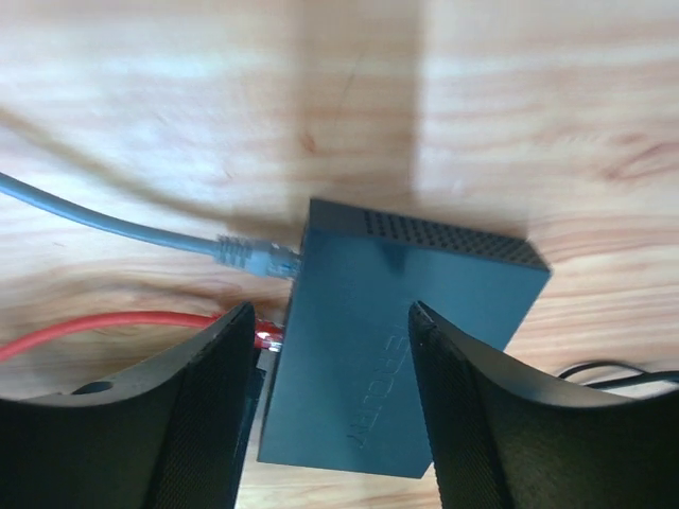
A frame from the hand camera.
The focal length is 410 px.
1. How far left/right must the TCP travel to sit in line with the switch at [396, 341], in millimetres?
right: 28 mm
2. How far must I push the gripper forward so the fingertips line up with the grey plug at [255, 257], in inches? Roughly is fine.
1 in
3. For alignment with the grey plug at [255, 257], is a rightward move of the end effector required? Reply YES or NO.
NO
